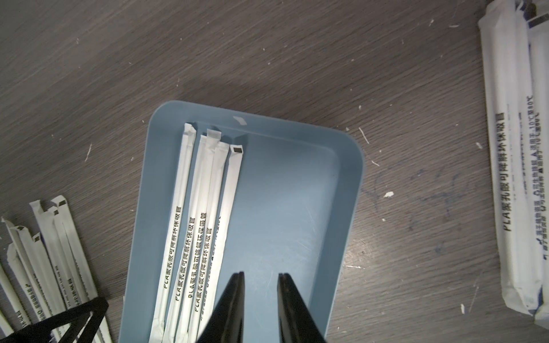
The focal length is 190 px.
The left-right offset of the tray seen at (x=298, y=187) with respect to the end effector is 29 mm right.
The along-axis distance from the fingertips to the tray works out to 99 mm.
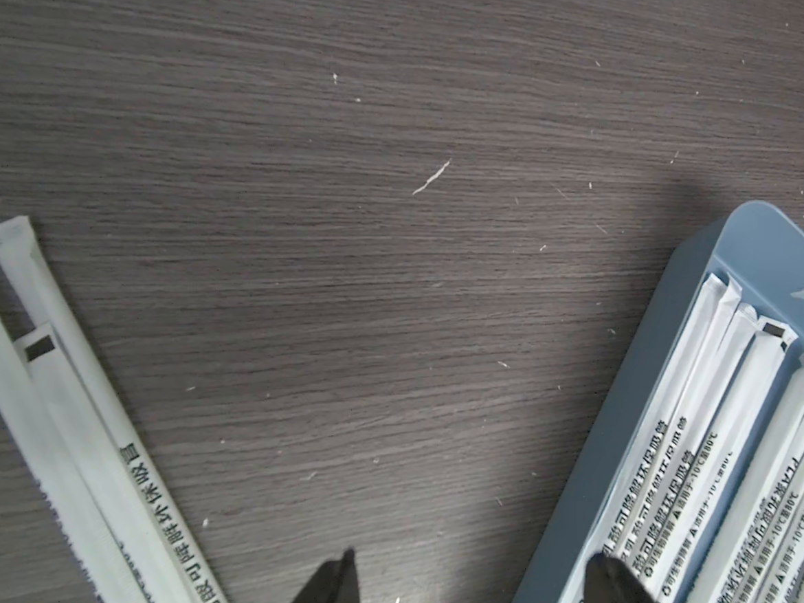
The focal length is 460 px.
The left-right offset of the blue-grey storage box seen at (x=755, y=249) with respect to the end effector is 146 mm right.
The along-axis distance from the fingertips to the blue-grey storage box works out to 158 mm.
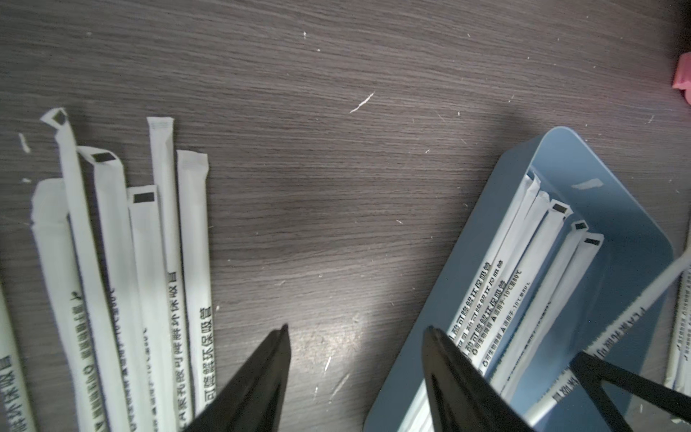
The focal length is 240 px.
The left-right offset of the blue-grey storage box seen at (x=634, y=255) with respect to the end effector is 266 mm right.
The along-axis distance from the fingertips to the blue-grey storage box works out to 120 mm.
